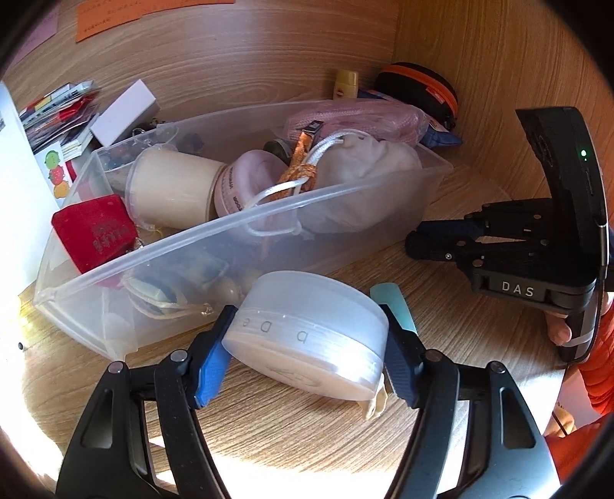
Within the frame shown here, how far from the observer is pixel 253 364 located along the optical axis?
9.1 centimetres

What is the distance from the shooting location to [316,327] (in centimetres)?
6.8

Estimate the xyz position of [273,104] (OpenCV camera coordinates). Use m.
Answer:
(-0.033, -0.141, 0.198)

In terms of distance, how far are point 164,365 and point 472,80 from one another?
18.89 inches

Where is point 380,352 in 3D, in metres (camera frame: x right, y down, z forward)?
(0.027, 0.038, 0.079)

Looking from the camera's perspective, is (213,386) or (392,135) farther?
(392,135)

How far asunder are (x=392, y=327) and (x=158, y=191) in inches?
6.10

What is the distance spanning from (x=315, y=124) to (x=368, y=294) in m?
0.113

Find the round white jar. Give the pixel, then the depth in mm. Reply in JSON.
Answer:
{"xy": [307, 336], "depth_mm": 66}

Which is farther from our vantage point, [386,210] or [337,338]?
[386,210]

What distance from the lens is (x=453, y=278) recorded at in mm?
167

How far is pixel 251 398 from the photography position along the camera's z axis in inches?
4.13

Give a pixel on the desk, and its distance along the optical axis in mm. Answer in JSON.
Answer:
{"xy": [269, 434], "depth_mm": 92}

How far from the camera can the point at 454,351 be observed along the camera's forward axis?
126 mm

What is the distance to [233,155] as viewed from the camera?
0.717ft

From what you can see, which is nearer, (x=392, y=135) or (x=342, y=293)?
(x=342, y=293)

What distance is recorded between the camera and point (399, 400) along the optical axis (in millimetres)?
107

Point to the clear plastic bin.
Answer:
(246,230)

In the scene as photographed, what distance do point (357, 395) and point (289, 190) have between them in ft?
0.296

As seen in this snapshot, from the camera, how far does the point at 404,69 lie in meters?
0.284
